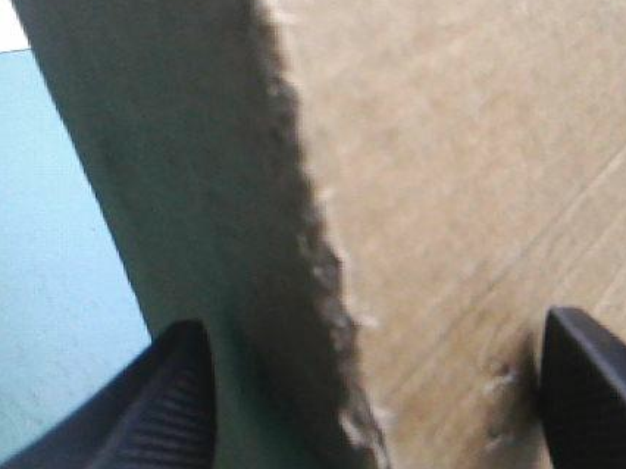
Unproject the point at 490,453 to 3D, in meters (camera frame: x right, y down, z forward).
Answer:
(0.028, 0.034, 0.116)

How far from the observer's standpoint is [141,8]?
9.8 cm

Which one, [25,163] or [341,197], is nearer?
[341,197]

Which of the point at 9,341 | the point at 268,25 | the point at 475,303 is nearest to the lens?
the point at 268,25

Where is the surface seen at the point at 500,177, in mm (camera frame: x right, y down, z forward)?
(29, -9, 110)

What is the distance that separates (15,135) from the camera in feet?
1.65

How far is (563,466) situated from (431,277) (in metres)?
0.04

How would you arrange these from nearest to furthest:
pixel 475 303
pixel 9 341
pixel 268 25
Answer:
pixel 268 25
pixel 475 303
pixel 9 341

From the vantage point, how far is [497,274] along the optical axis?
11.2cm

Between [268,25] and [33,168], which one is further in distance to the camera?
[33,168]

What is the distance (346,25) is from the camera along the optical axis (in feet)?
0.27

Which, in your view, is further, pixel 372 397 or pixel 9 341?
pixel 9 341

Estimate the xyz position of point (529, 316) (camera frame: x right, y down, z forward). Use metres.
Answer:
(0.036, 0.014, 0.121)

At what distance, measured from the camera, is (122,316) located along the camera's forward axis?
43.5cm

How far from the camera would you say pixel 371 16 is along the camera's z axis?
0.09m

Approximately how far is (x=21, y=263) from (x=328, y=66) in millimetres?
403

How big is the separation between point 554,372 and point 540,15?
5.7 cm

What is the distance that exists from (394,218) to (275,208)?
0.050ft

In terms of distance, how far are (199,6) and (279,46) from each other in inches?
0.55

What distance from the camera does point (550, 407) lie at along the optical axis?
0.11 metres

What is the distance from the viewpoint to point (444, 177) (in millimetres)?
100

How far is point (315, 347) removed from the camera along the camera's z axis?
0.318 ft
